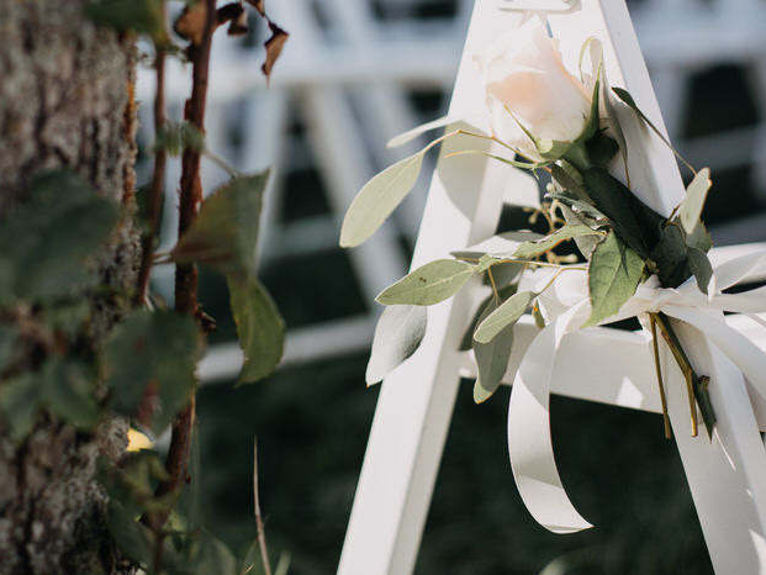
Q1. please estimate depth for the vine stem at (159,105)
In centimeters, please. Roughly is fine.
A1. about 55 cm

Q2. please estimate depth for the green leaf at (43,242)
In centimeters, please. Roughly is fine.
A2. about 52 cm

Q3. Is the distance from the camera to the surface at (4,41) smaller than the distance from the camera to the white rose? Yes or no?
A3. yes

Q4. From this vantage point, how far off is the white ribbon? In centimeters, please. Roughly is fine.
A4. about 63 cm

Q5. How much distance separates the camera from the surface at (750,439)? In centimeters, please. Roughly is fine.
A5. about 62 cm

